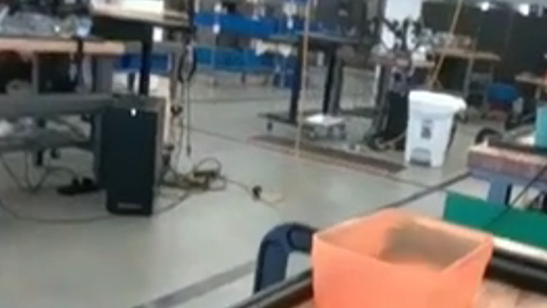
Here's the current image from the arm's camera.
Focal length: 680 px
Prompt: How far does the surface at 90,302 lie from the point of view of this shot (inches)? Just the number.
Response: 103.5

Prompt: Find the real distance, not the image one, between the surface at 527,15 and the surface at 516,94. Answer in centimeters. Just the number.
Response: 58.8

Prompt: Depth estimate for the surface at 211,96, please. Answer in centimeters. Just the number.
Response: 637.7

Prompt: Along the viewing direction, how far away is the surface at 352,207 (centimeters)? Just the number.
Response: 433.1

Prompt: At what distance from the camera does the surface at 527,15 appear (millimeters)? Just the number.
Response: 4991

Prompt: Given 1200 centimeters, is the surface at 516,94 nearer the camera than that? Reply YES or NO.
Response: YES

